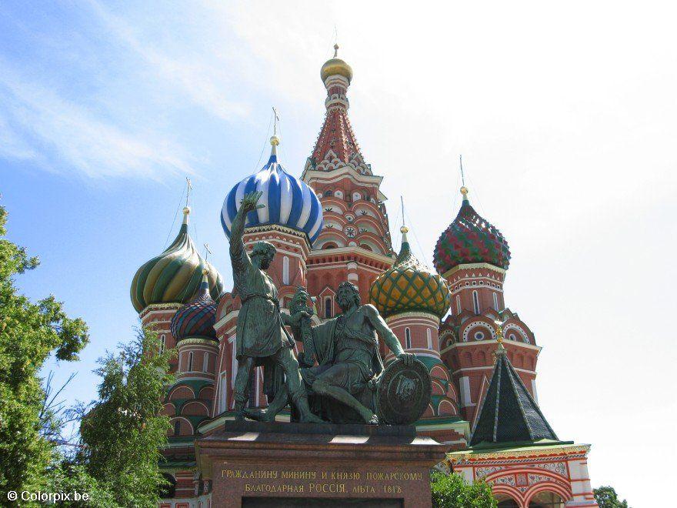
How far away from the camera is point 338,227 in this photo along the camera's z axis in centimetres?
3462

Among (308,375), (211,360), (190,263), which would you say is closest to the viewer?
(308,375)

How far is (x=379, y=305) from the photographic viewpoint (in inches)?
1121

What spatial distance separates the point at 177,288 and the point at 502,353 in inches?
773

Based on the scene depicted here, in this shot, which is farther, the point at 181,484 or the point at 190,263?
the point at 190,263

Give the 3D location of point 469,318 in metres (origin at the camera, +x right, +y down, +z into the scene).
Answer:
(6.46, 3.16, 31.78)

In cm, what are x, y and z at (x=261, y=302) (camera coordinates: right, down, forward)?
(-97, 61, 812)

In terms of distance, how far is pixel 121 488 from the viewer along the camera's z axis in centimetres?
1741

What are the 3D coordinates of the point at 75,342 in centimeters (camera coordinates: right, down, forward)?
(-681, 230, 1667)

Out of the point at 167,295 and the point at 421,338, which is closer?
the point at 421,338

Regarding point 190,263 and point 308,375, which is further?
point 190,263

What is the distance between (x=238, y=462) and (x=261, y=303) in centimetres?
203

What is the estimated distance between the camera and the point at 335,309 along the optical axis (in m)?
31.2

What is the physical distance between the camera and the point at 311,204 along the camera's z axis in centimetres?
2859

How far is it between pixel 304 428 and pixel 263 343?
3.90 ft

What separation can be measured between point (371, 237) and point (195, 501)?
644 inches

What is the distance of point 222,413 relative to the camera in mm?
24328

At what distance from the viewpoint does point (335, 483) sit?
22.9ft

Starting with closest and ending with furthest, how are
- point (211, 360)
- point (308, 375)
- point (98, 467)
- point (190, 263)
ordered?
point (308, 375) < point (98, 467) < point (211, 360) < point (190, 263)

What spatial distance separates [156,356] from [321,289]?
1232cm

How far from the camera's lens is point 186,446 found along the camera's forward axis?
89.2ft

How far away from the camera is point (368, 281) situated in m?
33.2

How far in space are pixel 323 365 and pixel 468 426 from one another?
1904 centimetres
